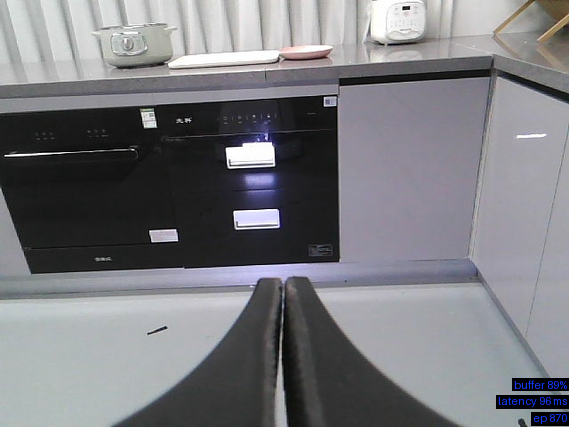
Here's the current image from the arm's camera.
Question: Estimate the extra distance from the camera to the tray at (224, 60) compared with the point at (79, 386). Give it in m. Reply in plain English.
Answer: It's 0.23 m farther away.

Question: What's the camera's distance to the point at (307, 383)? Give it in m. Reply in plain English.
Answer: The point at (307, 383) sits about 0.07 m away.

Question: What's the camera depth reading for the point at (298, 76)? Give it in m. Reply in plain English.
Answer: It's roughly 1.37 m from the lens.

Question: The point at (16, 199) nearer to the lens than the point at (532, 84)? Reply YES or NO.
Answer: NO

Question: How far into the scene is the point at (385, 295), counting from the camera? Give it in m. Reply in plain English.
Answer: Roughly 1.62 m.

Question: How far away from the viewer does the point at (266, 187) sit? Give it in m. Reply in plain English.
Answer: 1.52 m, roughly.

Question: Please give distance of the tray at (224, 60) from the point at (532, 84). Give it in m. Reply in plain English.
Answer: My estimate is 0.96 m.

